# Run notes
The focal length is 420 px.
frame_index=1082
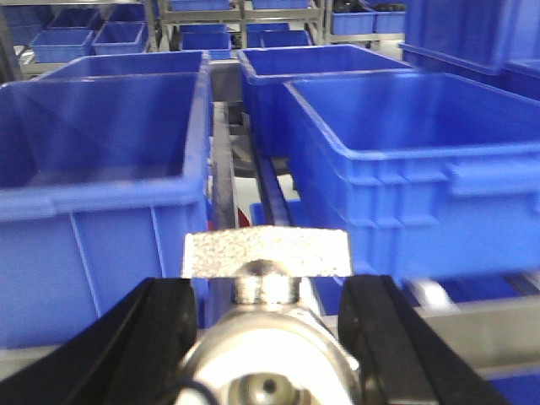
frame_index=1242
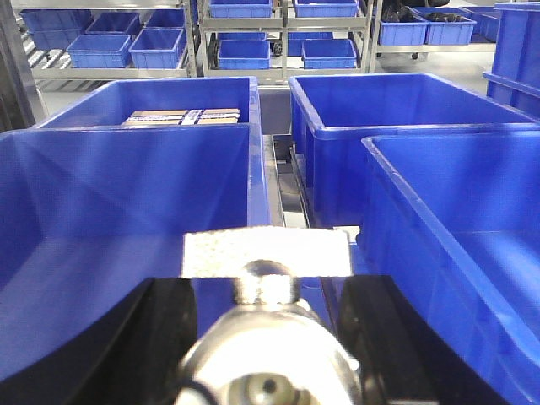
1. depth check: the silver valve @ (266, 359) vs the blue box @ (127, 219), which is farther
Checking the silver valve @ (266, 359) against the blue box @ (127, 219), the farther from the camera turns out to be the blue box.
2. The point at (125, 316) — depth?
From the viewpoint of this photo, the point at (125, 316) is 9.3 centimeters away.
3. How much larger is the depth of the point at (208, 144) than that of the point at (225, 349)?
From the camera, the point at (208, 144) is more distant than the point at (225, 349) by 48.2 centimeters.
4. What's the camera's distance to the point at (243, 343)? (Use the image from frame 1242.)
The depth of the point at (243, 343) is 9.6 centimeters.
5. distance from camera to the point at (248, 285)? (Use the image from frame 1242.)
Measured from the camera, the point at (248, 285) is 10.9 centimeters away.
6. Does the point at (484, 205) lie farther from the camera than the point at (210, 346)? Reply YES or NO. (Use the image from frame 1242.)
YES
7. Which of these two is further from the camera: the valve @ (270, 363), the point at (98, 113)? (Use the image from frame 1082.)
From the camera's viewpoint, the farther of the valve @ (270, 363) and the point at (98, 113) is the point at (98, 113).
